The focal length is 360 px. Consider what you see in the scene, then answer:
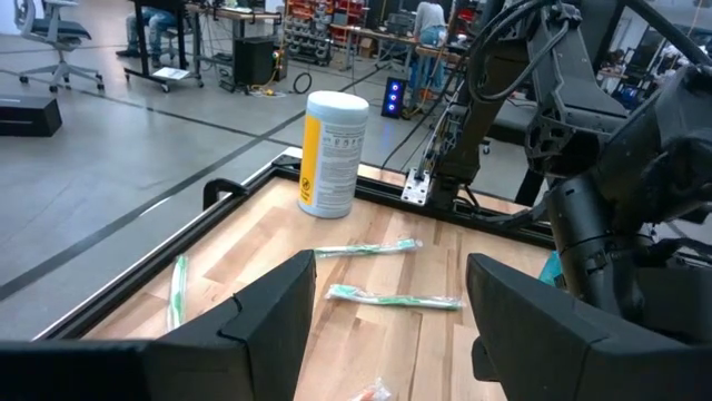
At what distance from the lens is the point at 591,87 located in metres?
0.314

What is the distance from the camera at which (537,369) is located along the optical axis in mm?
72

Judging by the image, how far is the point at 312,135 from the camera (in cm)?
61.7

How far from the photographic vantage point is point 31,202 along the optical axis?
76.97 inches

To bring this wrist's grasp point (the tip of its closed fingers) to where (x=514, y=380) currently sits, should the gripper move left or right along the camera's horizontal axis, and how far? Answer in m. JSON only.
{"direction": "right", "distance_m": 0.025}

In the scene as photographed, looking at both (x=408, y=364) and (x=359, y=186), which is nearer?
(x=408, y=364)

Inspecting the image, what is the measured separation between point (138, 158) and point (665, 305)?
9.819 ft

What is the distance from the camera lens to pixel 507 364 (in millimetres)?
84

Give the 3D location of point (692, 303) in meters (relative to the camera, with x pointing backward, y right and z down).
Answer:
(-0.173, 0.162, 0.048)

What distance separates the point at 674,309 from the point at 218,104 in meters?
4.219

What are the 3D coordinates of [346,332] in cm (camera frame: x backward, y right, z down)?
(-45.5, -1.6, 16.2)

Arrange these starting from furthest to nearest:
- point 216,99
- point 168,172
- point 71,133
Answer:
point 216,99, point 71,133, point 168,172

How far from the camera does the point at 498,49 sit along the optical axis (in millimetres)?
466

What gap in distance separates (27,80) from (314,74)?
328.0 cm

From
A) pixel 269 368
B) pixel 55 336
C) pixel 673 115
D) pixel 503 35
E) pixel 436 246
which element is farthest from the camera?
pixel 436 246

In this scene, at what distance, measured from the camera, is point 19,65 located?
12.130ft

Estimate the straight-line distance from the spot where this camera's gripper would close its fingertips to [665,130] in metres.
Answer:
0.178

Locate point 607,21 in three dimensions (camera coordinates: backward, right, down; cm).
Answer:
(-84.3, 58.9, -43.2)

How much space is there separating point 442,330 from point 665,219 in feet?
1.078

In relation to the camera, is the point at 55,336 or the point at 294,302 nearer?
the point at 294,302

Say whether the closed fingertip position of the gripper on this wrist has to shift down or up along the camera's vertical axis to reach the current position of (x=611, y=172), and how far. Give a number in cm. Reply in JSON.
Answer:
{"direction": "up", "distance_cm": 3.9}

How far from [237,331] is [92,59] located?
5.635 m

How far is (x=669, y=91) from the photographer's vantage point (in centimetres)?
19.2

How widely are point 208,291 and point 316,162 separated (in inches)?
10.79

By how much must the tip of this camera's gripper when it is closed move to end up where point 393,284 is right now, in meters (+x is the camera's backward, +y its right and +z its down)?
(-0.440, 0.042, 0.103)

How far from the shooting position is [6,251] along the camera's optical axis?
1.627 m

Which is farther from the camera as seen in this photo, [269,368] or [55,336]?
[55,336]
